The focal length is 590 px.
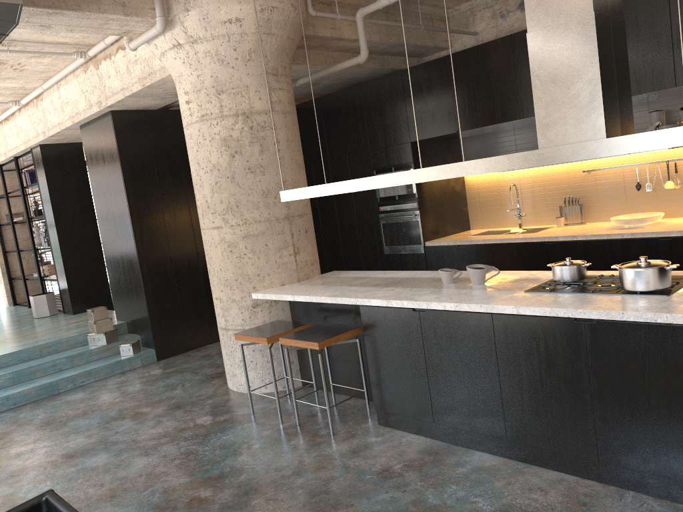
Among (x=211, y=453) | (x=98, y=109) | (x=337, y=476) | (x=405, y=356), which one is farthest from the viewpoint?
(x=98, y=109)

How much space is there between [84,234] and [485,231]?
235 inches

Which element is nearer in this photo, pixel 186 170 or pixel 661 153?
pixel 661 153

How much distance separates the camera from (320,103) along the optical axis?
808 centimetres

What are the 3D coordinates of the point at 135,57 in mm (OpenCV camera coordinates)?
(-2054, -1981, 5906)

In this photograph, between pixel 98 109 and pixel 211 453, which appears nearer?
pixel 211 453

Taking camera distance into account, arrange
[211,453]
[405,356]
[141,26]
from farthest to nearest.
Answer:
[141,26] → [211,453] → [405,356]

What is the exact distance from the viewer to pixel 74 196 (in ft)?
29.4

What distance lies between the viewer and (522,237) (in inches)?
248

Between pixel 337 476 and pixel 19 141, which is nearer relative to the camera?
pixel 337 476

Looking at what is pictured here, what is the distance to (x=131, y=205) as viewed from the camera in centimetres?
699

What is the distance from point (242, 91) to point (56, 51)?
8.94ft

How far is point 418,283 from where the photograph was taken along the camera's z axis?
445 cm

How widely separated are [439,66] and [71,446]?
5.24 metres

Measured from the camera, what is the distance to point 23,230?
37.5 feet

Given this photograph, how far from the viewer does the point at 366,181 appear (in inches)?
167

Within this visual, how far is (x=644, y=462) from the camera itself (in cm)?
293

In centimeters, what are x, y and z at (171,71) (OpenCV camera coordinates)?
(-156, -168, 540)

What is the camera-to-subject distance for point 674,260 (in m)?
5.22

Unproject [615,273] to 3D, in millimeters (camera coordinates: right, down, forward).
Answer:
(1761, 109, 3794)

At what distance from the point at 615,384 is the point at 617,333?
0.27 metres

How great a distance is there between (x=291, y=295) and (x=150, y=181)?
329 cm

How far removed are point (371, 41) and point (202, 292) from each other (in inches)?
146
